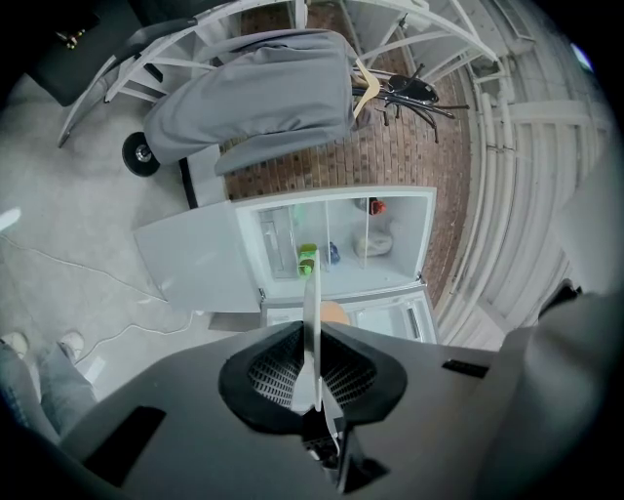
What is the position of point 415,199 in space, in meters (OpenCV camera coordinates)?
(0.487, -0.237, 0.578)

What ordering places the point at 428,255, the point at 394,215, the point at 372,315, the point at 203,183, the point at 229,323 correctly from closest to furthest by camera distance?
the point at 372,315, the point at 394,215, the point at 203,183, the point at 229,323, the point at 428,255

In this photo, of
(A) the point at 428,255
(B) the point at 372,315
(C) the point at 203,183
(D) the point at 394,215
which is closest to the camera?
(B) the point at 372,315

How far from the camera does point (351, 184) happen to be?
0.998m

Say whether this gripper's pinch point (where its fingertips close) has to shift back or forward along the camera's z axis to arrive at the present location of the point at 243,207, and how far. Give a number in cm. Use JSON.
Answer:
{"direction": "forward", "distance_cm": 40.9}

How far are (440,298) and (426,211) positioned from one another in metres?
1.766

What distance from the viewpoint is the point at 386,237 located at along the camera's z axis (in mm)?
842

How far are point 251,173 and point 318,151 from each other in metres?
0.497

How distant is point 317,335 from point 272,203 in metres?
0.506

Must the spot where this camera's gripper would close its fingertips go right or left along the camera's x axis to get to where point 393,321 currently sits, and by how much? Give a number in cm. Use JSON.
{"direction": "right", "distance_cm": 34.7}

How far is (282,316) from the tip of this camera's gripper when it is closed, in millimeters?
567

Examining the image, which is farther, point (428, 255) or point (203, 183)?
point (428, 255)

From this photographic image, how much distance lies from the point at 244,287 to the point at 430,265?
5.525 ft

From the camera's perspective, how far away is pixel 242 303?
0.628m

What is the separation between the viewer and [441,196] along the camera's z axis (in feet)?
3.308

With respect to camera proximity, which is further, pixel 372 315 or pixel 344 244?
pixel 344 244

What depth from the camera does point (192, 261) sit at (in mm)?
535

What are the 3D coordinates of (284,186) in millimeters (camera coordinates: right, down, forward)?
(-188, -464, 994)

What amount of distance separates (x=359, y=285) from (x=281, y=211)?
52.4 centimetres

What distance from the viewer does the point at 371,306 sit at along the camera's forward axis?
0.602 meters

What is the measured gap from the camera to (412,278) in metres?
0.678

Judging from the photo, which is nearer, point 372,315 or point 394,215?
point 372,315

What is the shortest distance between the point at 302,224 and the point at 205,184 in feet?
2.626

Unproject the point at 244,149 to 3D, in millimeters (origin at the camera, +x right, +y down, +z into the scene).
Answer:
(-275, -420, 512)

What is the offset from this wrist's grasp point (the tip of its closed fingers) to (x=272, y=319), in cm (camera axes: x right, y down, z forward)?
(-17.4, 24.8, 49.0)

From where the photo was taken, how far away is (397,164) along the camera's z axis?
92.8 centimetres

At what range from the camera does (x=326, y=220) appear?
0.978 metres
